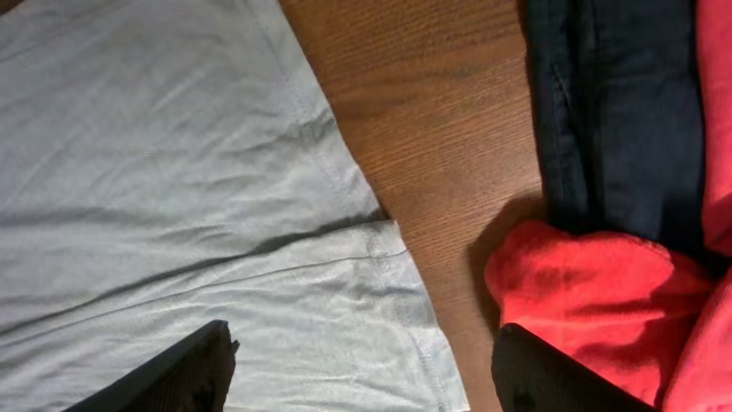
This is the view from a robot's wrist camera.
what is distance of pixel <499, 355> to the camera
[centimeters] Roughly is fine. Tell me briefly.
Around 9 centimeters.
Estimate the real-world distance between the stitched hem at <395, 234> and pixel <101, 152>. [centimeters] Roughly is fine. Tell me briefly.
Estimated: 18 centimeters.
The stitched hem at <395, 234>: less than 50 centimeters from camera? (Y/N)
Y.
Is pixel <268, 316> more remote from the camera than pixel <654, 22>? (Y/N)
Y.
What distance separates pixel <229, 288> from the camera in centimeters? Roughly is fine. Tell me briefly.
Maybe 24 centimeters.
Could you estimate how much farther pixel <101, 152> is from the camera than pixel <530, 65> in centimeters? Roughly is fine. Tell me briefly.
3 centimeters.
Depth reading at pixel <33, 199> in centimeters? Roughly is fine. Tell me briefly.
Maybe 23 centimeters.
